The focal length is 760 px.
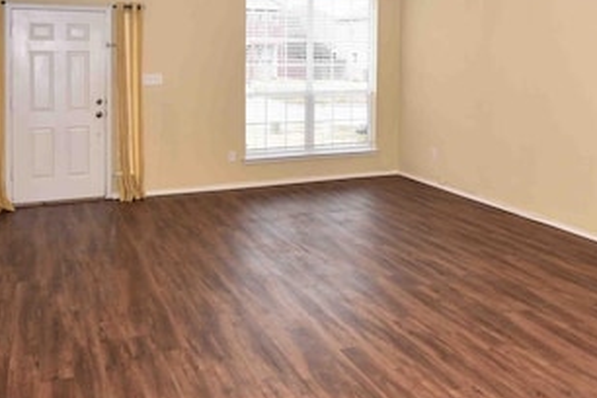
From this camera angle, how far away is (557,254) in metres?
5.72

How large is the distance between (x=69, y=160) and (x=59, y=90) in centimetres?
70

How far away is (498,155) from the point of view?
7434 millimetres

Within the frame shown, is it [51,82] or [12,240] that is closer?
[12,240]

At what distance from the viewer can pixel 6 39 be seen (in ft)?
24.0

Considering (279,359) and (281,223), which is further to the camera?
(281,223)

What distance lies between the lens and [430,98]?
8630 mm

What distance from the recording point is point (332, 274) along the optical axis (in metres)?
5.22

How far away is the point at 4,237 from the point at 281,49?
148 inches

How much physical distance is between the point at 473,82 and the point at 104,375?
542 cm

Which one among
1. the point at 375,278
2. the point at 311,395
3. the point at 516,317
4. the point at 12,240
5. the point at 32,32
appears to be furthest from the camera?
the point at 32,32

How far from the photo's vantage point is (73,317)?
4.41m

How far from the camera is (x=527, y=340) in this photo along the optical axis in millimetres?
3966

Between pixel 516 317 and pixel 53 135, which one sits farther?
pixel 53 135

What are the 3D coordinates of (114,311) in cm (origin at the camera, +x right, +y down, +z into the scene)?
(-108, 66, 450)

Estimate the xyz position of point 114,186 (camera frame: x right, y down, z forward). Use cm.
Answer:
(-189, -13, 791)

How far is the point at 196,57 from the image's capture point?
8.09 meters

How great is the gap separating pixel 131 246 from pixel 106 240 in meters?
0.32

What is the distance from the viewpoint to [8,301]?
4.70m

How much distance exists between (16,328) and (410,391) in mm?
2224

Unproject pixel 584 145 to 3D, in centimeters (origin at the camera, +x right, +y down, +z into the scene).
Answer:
(241, -45, 626)

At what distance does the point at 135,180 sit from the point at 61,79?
1.22 m

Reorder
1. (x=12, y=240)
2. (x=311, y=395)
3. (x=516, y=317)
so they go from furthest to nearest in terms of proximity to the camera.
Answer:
(x=12, y=240) > (x=516, y=317) > (x=311, y=395)
